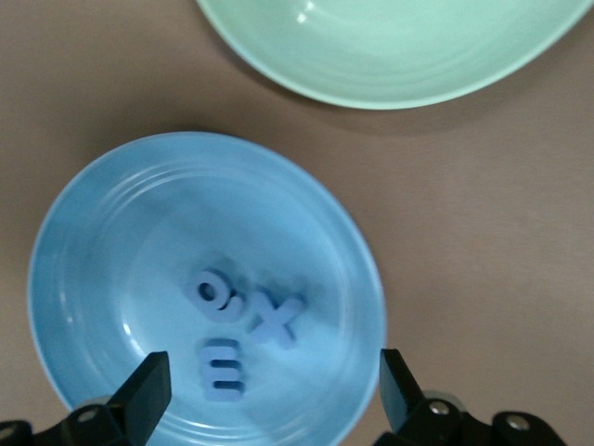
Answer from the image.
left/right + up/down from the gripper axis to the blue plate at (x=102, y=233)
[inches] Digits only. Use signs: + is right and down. [-4, -2]
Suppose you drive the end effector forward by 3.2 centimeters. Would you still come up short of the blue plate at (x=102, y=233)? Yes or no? yes
